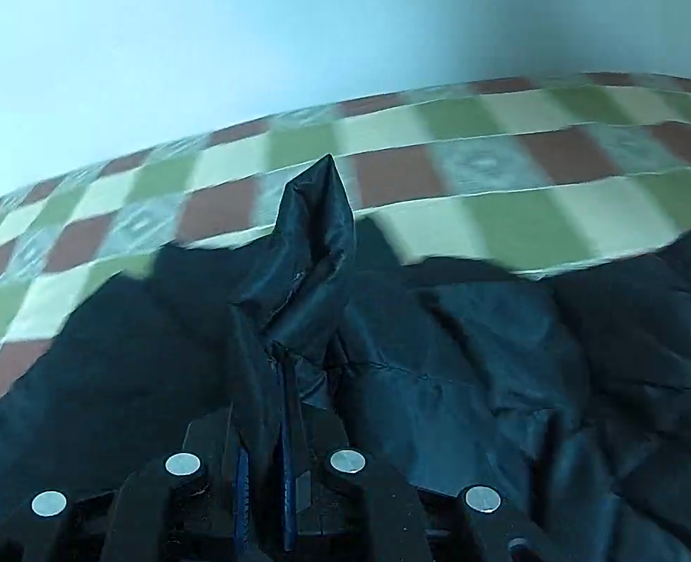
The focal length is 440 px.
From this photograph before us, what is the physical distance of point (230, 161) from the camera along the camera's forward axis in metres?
0.504

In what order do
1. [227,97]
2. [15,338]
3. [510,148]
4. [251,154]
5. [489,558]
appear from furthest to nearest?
[227,97]
[251,154]
[510,148]
[15,338]
[489,558]

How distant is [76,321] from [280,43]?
1.557 ft

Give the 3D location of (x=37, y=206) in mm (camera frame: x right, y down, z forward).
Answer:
(-488, -120, 559)

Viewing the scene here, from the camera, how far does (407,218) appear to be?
0.373m

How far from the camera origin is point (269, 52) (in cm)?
56.5

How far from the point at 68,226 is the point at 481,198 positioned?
1.622ft

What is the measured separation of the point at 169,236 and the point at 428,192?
10.23 inches

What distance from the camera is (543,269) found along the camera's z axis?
30.3cm

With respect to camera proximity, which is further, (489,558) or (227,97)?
(227,97)

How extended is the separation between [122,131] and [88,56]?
146 mm

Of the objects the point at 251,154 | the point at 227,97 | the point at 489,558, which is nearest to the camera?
the point at 489,558

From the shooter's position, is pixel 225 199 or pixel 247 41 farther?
pixel 247 41

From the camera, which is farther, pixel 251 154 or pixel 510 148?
pixel 251 154

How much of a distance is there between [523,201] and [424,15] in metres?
0.350

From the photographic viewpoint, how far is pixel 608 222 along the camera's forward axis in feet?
1.061

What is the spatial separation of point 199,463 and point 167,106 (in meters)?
0.670

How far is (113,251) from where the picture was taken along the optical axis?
41.6 centimetres

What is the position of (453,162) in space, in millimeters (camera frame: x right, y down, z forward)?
(112, -118, 421)

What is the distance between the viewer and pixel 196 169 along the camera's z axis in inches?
20.02

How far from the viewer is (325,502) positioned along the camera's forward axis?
0.233 feet

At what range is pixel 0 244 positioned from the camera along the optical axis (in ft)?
1.636

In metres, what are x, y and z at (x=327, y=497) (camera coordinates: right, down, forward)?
(-0.002, 0.039, 0.072)
